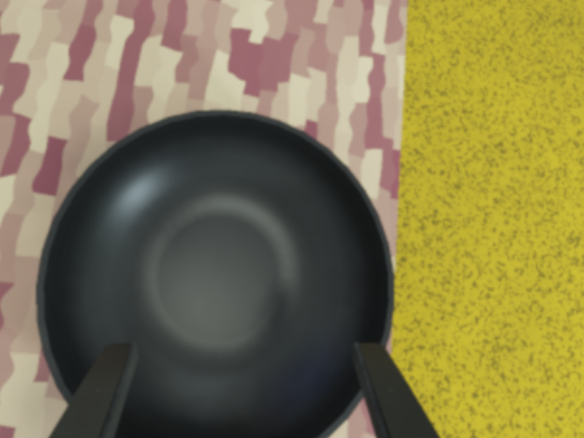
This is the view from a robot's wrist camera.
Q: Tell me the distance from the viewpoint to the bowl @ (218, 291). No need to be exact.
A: 22 cm
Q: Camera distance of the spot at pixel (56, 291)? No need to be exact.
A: 18 cm
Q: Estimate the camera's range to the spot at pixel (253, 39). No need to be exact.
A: 25 cm
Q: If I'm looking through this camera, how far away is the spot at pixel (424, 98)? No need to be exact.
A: 28 cm
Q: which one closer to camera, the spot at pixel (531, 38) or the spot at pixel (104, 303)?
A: the spot at pixel (104, 303)
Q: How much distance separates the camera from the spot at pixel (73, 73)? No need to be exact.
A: 22 cm
